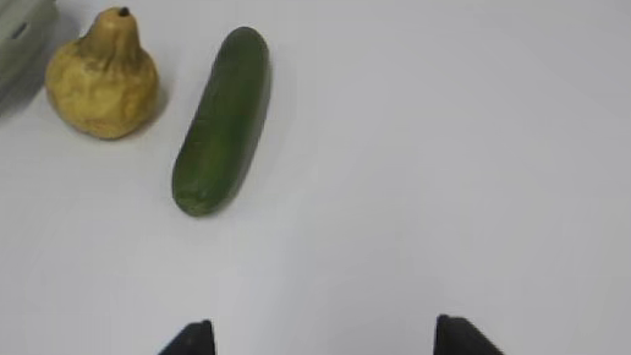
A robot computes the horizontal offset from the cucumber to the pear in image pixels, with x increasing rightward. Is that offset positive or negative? negative
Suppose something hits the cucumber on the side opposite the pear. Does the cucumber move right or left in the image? left
